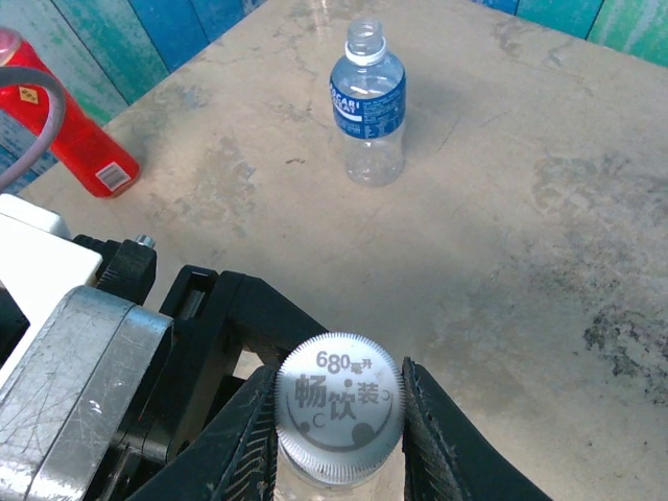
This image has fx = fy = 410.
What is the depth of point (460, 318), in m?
0.348
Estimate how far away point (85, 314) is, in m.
0.086
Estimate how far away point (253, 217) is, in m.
0.430
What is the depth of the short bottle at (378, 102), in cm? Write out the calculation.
True span ≈ 6.1 cm
Edge pixels: (332, 102), (405, 102)
Span in the image = 405 - 332 = 73 px
Depth = focal length · true span / span in the image = 410 · 6.1 / 73 = 34.3 cm
